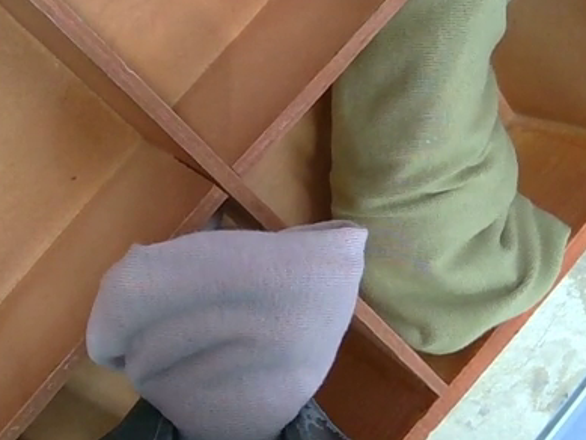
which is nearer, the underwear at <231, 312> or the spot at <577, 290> underwear at <231, 312>
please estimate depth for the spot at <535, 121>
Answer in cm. 20
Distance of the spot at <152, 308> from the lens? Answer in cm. 11
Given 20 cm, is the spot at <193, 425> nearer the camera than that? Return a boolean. true
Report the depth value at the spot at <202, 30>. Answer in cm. 15
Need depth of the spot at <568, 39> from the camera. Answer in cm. 16
